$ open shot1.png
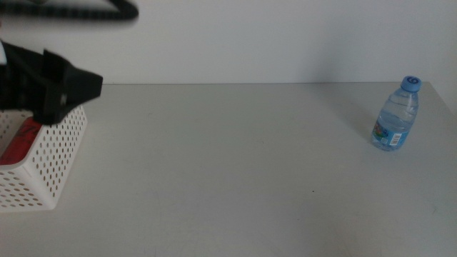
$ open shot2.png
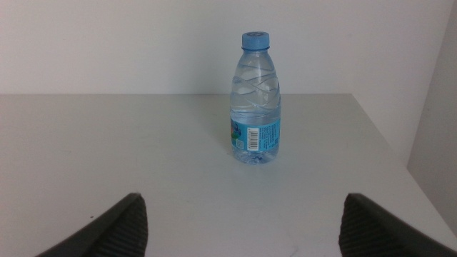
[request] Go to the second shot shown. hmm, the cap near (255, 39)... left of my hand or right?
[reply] Should be right.
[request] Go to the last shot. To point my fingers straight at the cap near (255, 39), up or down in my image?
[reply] Up.
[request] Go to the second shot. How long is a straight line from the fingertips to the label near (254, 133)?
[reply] approx 26.8cm
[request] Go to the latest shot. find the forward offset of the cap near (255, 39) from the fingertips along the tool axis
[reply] Something like 26.0cm.
